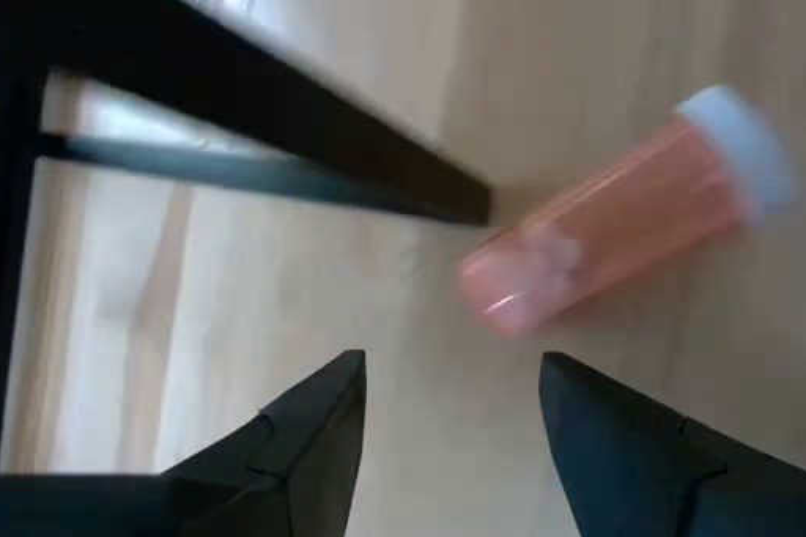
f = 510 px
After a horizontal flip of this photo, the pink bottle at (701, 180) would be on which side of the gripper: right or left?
left
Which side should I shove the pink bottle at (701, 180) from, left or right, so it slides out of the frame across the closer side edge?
left
